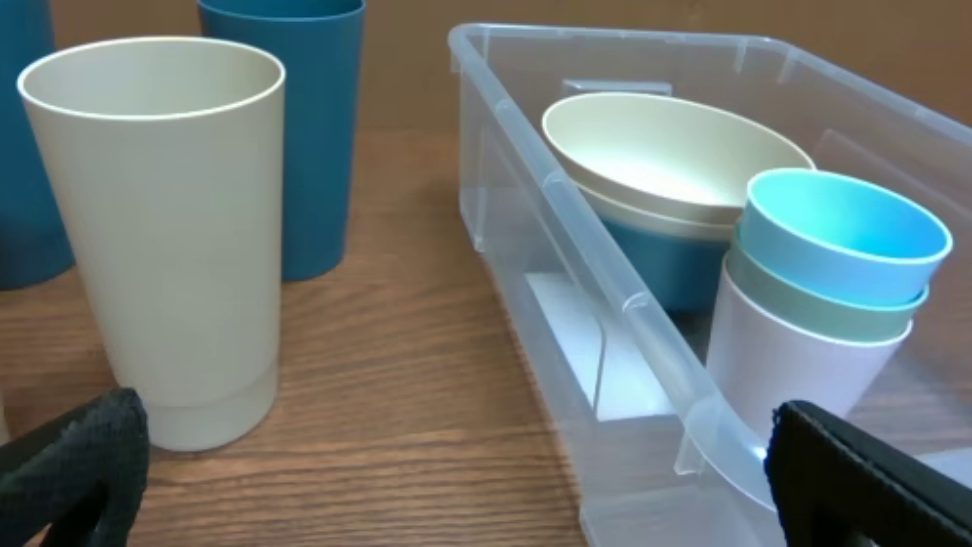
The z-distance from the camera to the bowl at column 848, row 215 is 286mm.
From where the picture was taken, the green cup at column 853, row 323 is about 243mm away.
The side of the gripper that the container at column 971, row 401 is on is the right.
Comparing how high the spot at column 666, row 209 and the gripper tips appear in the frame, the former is higher.
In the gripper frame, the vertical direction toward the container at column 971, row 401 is down.
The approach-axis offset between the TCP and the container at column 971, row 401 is 197mm.
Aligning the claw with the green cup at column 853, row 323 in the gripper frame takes 152mm to the right and 79mm down.
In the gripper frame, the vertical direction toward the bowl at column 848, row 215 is down.
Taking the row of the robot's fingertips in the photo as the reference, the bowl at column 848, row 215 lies above it.
